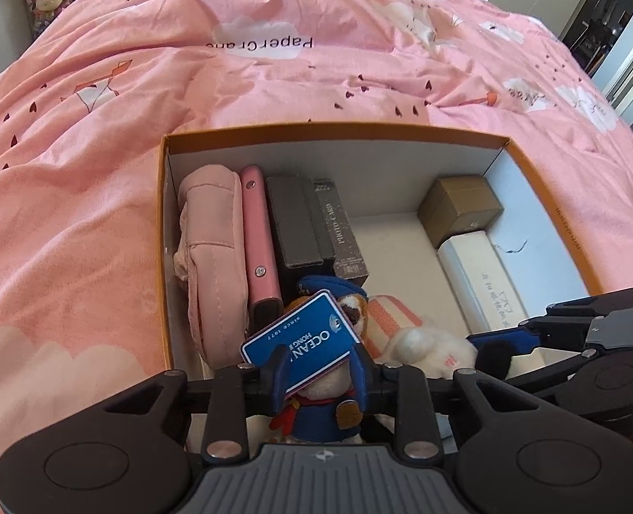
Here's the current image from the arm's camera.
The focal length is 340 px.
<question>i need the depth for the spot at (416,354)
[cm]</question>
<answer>approximately 18.8 centimetres</answer>
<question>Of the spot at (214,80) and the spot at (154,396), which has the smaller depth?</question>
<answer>the spot at (154,396)</answer>
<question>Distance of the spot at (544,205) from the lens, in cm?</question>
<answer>approximately 24.1 centimetres</answer>
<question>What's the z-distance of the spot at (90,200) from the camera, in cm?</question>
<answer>approximately 22.1 centimetres</answer>
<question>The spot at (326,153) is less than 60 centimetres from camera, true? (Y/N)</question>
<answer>Y</answer>
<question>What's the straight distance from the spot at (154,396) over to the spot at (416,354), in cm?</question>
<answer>approximately 15.1 centimetres</answer>
